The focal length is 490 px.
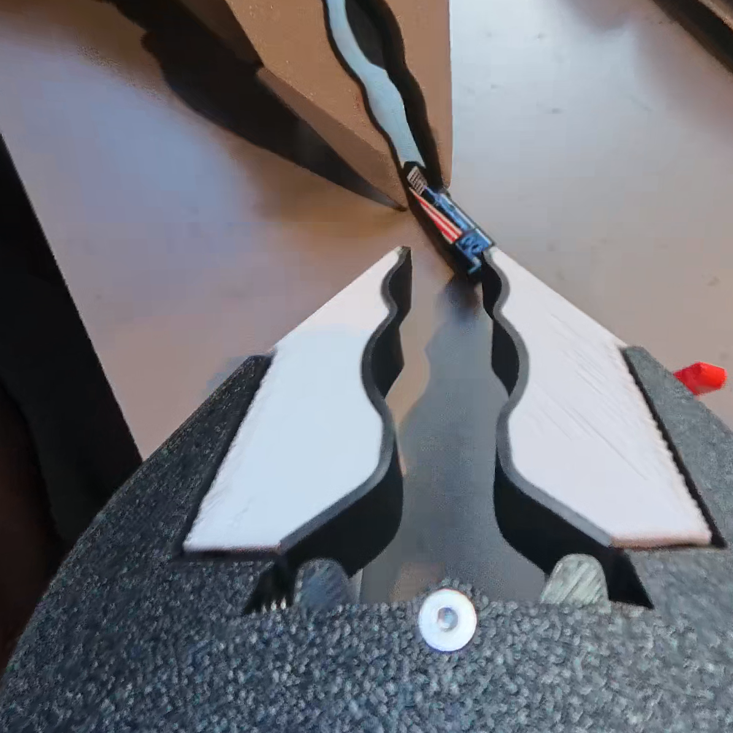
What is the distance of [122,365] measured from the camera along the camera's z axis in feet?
0.55

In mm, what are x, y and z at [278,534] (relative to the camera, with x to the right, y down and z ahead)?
(-10, 21, 70)

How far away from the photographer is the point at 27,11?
0.20 meters

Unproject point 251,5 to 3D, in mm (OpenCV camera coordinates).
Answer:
(-31, -99, 130)

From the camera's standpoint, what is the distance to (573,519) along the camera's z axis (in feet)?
0.21

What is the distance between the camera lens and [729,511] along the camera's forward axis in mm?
62

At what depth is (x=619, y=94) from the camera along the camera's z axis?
19.0cm

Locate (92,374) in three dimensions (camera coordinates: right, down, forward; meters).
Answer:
(-0.123, 0.000, 0.259)

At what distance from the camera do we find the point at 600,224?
176 mm

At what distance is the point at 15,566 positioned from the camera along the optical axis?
0.22 meters

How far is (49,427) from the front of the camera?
0.25m

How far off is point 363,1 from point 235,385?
128 mm

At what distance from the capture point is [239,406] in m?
0.09
